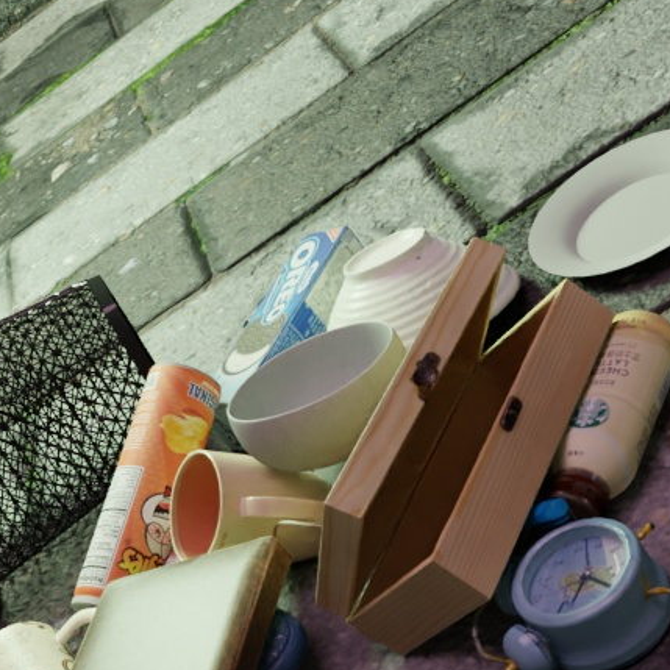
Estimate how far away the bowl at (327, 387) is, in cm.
101.9
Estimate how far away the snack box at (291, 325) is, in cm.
126.8
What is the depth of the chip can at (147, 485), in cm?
115.3
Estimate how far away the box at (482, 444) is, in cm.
95.2
